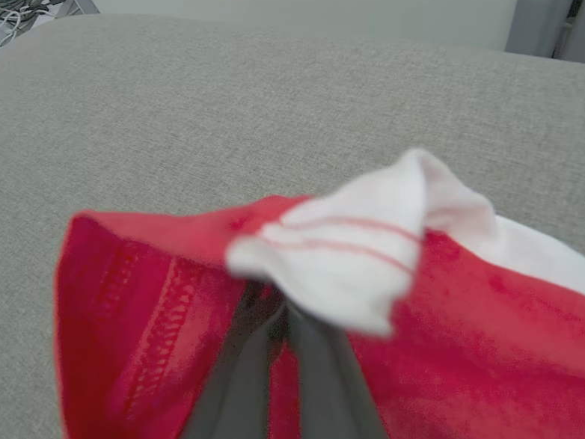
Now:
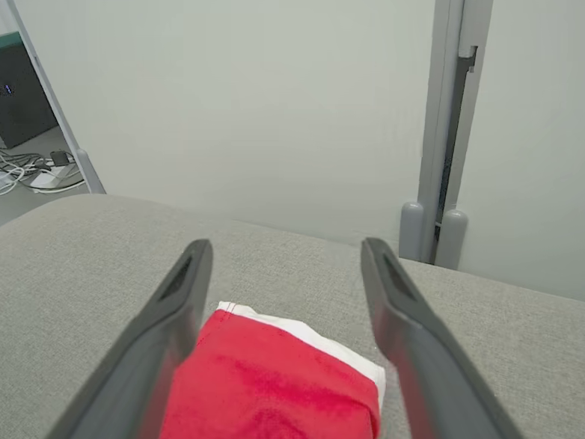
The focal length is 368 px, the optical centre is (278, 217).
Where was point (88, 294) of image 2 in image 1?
[63, 153]
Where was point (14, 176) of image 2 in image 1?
[12, 24]
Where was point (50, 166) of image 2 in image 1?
[46, 5]
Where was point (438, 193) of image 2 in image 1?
out of view
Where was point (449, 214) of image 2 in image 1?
out of view
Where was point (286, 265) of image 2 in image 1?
[367, 83]
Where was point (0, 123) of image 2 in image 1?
out of view
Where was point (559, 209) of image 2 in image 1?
out of view
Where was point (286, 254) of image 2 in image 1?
[362, 65]
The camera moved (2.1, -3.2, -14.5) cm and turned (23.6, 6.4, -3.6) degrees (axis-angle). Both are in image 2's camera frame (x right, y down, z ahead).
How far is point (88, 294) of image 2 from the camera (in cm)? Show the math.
Match in image 1: (63, 153)
Lens distortion: small
With the camera's turn undone = (63, 153) rotated by (-23.6, -6.4, 3.6) degrees = (2, 292)
Parallax in x = 2 - 88 = -86 px
Pixels from centre = 2 - 278 = -276 px
Depth = (focal length · move right - pixels from centre · move ahead) / parallax = (368 · 2.1 - (-276) · (-14.5)) / (-86) = (772.8 - 4002) / (-86) = -3229.2 / (-86) = 37.5 cm
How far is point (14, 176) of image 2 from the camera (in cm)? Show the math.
Match in image 1: (12, 24)
Lens distortion: too large to triangulate
Depth by eye ≈ 144.1 cm
